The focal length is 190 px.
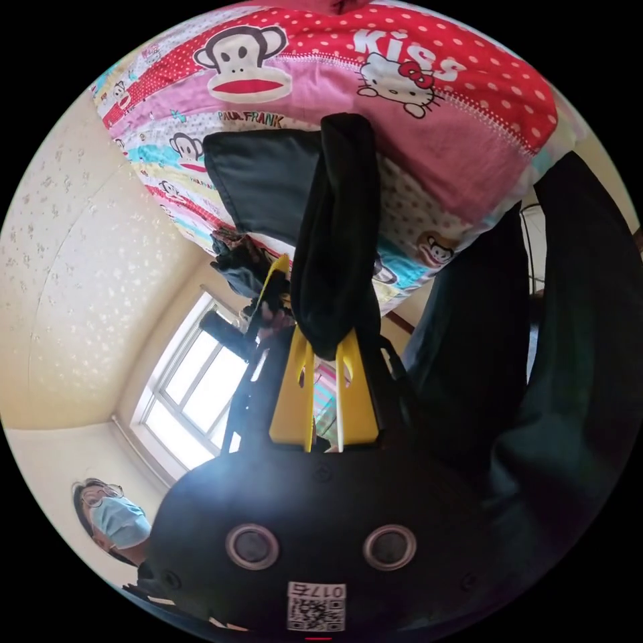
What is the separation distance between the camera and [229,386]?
64.67 inches

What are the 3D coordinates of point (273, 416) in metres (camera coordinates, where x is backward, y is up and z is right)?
(-0.065, -0.033, -0.019)

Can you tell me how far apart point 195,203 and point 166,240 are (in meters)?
0.896

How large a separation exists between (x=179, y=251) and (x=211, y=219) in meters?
1.046

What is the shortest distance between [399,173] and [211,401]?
6.874 ft

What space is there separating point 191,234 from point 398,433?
5.140ft

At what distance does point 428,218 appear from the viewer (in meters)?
0.162

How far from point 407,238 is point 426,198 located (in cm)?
6.8

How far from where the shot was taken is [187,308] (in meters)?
1.509

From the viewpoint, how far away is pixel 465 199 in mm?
113

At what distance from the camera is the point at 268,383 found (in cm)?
7.7

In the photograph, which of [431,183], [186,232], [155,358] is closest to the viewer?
[431,183]

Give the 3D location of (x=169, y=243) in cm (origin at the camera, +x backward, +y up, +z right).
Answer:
(-110.6, 67.9, -122.9)

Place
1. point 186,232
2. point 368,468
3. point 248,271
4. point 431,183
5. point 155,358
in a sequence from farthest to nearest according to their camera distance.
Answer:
point 155,358 → point 186,232 → point 248,271 → point 431,183 → point 368,468

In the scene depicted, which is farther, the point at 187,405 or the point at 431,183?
the point at 187,405

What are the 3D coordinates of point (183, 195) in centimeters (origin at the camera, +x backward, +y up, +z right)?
(-53.6, 55.6, -58.4)

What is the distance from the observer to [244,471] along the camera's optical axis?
1.70 inches

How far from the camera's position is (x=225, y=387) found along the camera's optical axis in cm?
163.8

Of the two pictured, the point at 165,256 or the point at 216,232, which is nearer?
the point at 216,232

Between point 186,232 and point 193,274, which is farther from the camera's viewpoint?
point 193,274

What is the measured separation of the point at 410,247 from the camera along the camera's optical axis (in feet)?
0.714

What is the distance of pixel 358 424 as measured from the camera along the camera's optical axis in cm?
6.4

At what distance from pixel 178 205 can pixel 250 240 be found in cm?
61.1
